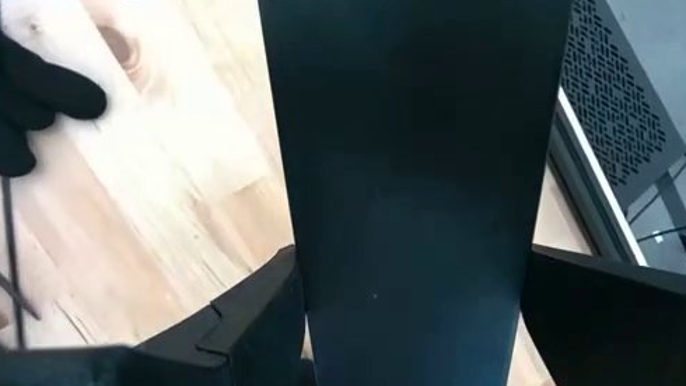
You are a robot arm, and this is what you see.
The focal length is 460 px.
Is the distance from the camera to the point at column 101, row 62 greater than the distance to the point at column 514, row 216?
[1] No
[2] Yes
[2]
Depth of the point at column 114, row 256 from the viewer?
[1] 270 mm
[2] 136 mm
[1]
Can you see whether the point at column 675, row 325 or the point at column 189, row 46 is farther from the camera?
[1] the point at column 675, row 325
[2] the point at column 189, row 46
[2]
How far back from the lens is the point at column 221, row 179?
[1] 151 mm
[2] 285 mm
[2]
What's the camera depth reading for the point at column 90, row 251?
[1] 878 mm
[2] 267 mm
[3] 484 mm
[2]
